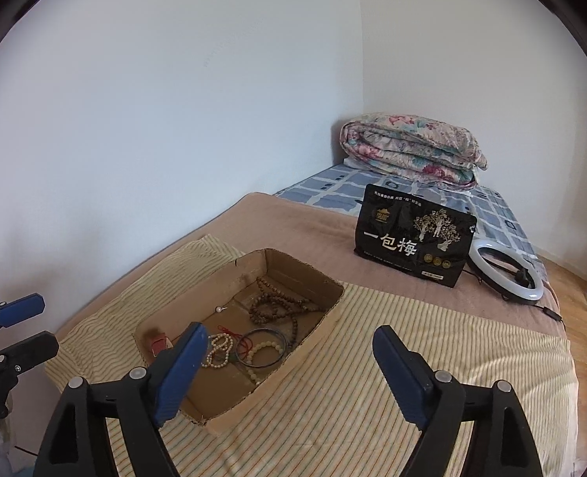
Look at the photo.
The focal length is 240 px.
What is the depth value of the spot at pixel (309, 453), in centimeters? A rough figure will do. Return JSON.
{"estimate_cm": 18}

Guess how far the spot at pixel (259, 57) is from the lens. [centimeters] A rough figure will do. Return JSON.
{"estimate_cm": 60}

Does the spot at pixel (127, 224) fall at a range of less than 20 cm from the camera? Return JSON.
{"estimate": false}

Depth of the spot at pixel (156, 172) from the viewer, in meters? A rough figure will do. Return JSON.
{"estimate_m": 0.47}

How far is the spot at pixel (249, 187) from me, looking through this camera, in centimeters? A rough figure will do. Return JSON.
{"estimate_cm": 76}

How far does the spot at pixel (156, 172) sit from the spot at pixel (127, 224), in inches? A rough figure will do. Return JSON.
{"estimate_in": 5}

